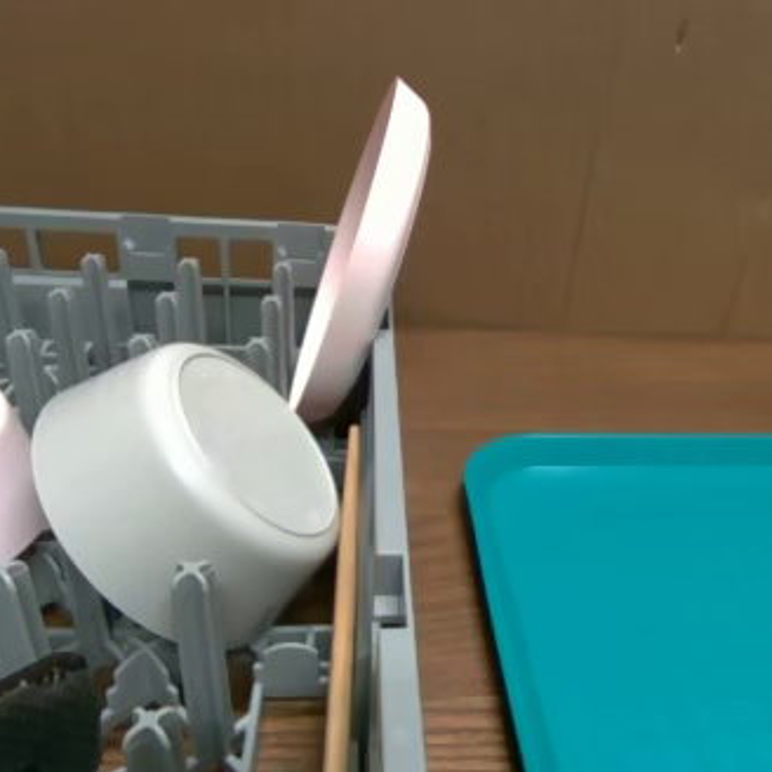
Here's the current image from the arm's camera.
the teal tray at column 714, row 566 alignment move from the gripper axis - 12.4 centimeters right / 16.1 centimeters down
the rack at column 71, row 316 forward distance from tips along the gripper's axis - 33.3 centimeters
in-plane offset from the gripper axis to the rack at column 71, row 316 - 21.9 centimeters left / 5.9 centimeters down
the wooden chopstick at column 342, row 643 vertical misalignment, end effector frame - 10.8 centimeters down
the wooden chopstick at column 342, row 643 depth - 25.9 centimeters
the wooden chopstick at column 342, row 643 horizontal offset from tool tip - 4.2 centimeters left
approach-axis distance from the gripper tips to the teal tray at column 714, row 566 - 24.4 centimeters
